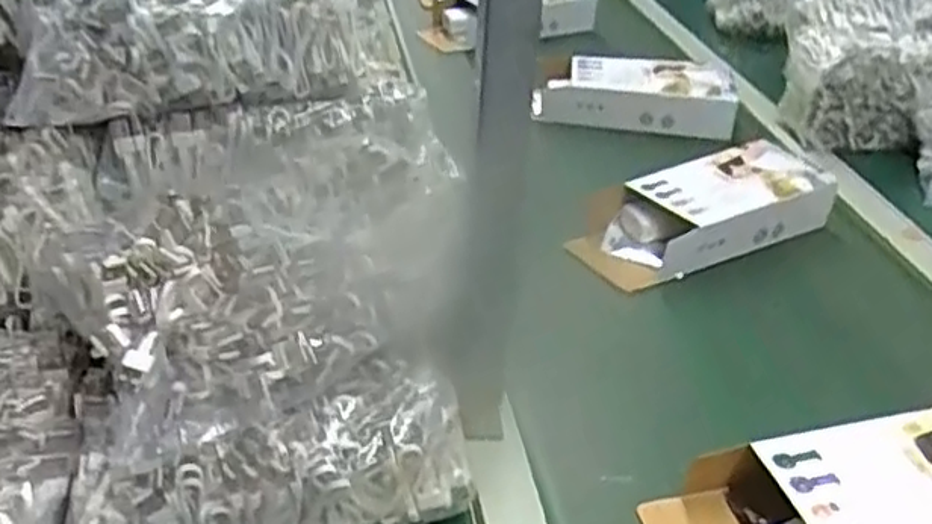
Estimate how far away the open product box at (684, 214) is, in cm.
82.7
